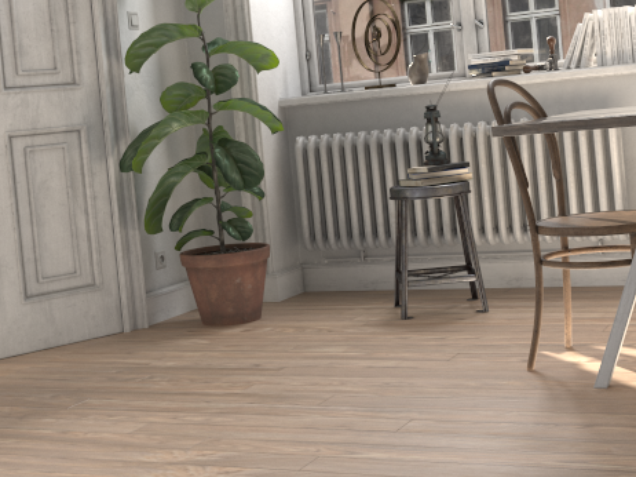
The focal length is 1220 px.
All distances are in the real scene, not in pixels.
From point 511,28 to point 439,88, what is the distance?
47 cm

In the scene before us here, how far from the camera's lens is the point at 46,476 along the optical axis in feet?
10.4

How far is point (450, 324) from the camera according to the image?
476 cm

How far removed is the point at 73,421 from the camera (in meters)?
3.75

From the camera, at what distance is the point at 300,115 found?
5864 millimetres

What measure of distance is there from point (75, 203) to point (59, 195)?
0.26 feet

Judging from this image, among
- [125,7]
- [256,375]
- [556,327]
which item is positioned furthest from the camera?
[125,7]

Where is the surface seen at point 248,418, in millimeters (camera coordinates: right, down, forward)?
(-203, 520, 3594)

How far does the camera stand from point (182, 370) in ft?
14.3

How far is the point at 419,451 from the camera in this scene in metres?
3.11

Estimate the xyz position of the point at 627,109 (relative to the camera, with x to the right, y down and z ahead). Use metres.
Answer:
(1.00, -0.42, 3.97)

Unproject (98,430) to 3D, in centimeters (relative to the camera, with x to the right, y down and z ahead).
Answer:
(-64, 56, 361)

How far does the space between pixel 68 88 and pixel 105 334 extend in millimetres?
1050

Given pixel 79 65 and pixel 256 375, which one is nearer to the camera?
pixel 256 375

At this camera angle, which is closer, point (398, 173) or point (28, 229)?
point (28, 229)

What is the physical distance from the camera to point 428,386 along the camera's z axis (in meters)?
3.78

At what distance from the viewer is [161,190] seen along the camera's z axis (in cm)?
522

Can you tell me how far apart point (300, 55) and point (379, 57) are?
40 centimetres

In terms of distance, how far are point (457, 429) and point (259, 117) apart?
2308 mm

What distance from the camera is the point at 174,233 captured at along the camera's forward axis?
563cm

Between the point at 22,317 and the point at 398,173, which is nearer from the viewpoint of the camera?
the point at 22,317

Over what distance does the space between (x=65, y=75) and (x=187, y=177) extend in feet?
2.99

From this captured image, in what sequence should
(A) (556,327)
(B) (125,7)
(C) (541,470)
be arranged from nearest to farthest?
(C) (541,470) → (A) (556,327) → (B) (125,7)
